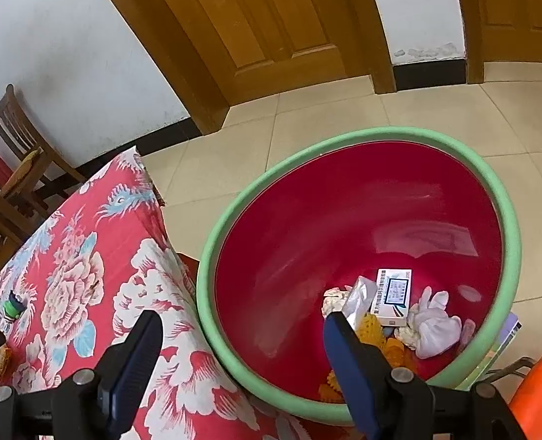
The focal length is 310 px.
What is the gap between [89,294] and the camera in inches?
9.77

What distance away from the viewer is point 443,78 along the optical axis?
1.07 metres

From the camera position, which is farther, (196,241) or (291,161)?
(196,241)

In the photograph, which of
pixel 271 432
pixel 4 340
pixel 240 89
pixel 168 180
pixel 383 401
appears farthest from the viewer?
pixel 240 89

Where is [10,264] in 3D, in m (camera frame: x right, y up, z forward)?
(-0.462, -0.073, 0.390)

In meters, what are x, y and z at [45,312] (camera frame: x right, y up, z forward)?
(-0.253, -0.102, 0.262)

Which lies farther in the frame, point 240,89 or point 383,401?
point 240,89

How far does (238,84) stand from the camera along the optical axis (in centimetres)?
150.0

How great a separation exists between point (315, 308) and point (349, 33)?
1304 mm

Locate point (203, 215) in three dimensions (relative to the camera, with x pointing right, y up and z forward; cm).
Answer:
(-25.6, 1.7, 114.6)

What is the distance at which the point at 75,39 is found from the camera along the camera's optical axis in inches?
42.45

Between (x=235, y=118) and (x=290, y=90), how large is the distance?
12.80 inches

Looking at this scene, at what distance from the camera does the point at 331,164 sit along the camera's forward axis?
0.978ft

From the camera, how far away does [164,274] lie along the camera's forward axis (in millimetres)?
231

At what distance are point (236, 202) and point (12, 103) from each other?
6.203 feet

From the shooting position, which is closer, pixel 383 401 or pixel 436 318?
pixel 383 401

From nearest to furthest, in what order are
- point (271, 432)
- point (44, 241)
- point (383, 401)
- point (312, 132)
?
point (383, 401) < point (271, 432) < point (44, 241) < point (312, 132)

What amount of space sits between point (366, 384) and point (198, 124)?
155.9 centimetres

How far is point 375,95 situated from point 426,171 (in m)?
1.14

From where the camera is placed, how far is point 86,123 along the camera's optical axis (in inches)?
59.51

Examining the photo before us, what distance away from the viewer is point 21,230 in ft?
3.76

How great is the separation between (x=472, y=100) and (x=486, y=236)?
1173 mm

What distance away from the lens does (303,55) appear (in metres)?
1.33
